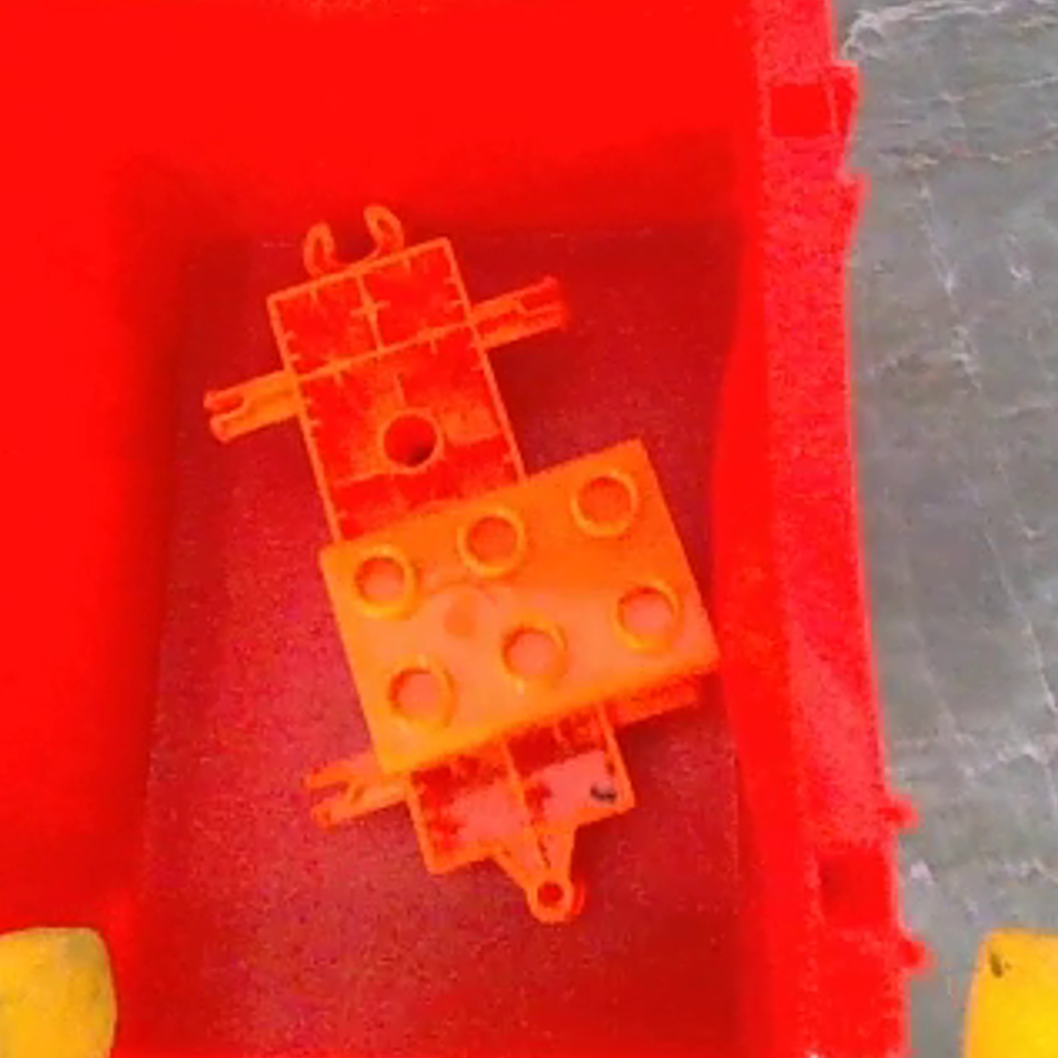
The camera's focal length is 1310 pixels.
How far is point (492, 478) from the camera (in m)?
0.205
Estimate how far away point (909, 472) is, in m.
0.223
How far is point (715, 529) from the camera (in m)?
0.212
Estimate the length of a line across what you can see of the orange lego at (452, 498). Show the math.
Real size ≈ 12.1 cm
Opposite edges: (372, 208), (568, 916)
Apparent size = sqrt((568 - 372)^2 + (916 - 208)^2) = 735 px
